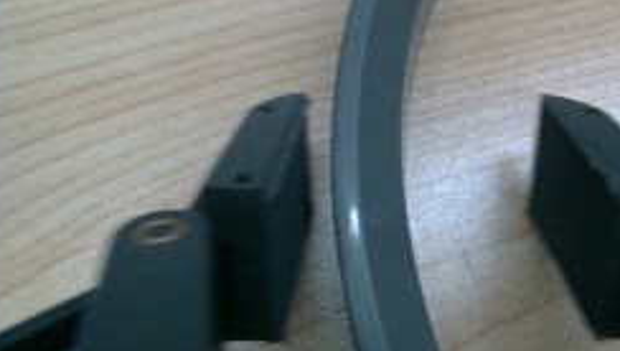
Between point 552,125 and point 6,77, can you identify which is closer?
point 552,125

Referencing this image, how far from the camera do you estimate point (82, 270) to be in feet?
0.368

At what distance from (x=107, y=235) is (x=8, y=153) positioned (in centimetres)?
2.9

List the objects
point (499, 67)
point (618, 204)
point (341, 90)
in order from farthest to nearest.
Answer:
point (499, 67) > point (341, 90) > point (618, 204)

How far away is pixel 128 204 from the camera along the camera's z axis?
116 millimetres

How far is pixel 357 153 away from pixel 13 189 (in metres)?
0.073

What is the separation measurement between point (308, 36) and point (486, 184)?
5.1cm

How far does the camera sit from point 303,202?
92 millimetres

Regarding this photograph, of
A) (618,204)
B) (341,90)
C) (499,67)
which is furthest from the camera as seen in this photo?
(499,67)

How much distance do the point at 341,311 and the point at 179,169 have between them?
44mm

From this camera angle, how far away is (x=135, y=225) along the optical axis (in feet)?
0.248

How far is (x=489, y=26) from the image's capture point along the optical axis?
0.119m

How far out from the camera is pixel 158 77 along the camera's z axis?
125 mm

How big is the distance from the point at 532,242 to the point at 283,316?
52mm

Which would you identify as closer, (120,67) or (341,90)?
(341,90)

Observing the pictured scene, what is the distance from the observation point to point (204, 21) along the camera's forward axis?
128 millimetres

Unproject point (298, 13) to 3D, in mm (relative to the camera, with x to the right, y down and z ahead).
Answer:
(-2, -37, 126)

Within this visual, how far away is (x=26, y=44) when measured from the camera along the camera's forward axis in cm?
13.1

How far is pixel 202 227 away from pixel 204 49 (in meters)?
0.063

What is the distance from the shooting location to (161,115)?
0.121 metres

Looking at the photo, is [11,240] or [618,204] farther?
[11,240]

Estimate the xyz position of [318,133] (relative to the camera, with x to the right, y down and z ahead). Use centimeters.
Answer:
(0.2, -0.9, 11.6)

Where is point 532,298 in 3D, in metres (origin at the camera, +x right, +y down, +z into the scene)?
(0.042, 0.023, 0.099)
